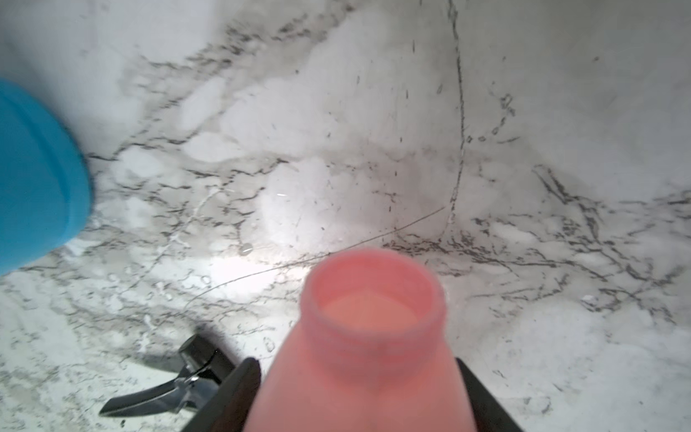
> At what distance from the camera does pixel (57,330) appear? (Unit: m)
0.18
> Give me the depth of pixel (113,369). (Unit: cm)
19
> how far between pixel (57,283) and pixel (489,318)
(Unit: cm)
24
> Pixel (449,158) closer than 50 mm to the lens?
Nope.
